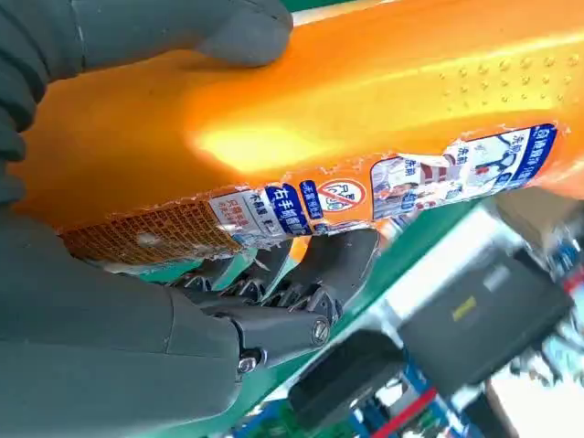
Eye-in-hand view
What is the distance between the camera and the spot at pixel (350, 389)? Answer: 85.6 centimetres
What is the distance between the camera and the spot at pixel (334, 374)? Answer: 86.1 centimetres
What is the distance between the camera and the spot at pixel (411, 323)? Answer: 103.9 centimetres
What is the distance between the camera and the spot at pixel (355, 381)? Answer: 85.1 centimetres
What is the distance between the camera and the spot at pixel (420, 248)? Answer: 73.7 centimetres
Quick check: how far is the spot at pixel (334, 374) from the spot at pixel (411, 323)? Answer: 29.2 centimetres
